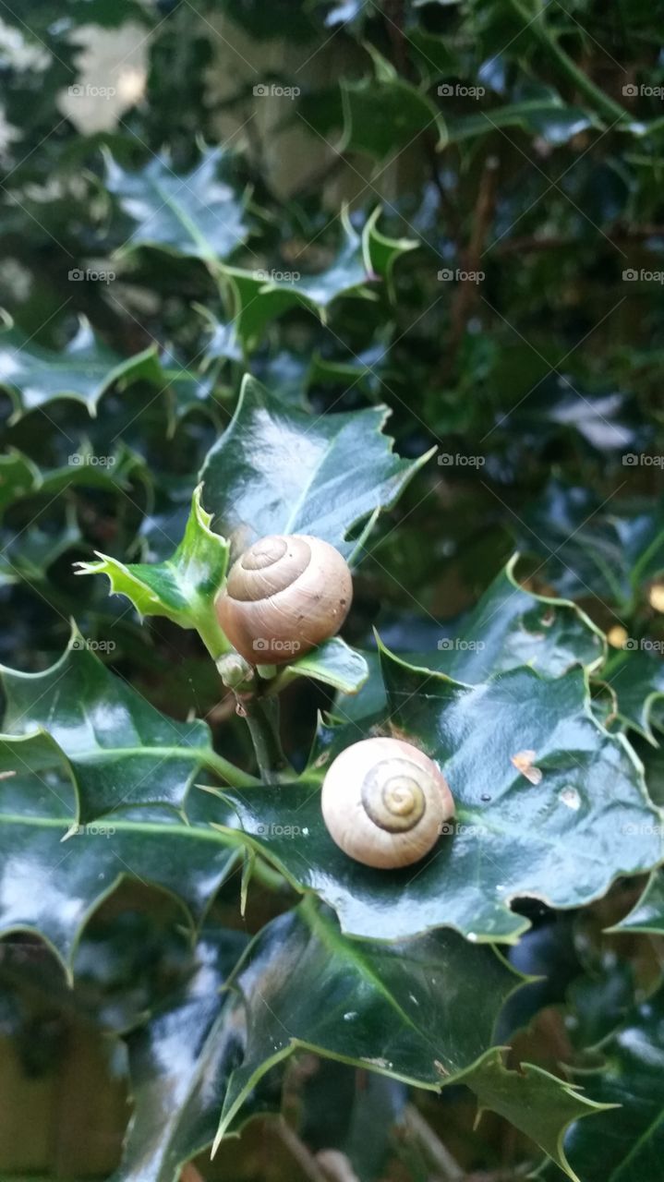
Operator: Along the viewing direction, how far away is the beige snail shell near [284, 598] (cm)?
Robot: approx. 15.3 centimetres
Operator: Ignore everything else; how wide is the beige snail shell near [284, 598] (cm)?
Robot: approx. 2.0 centimetres
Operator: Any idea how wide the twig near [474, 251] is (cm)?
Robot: approx. 0.4 centimetres
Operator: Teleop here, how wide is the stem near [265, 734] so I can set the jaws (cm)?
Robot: approx. 0.4 centimetres
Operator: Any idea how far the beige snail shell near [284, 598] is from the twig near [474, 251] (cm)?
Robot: approx. 16.0 centimetres
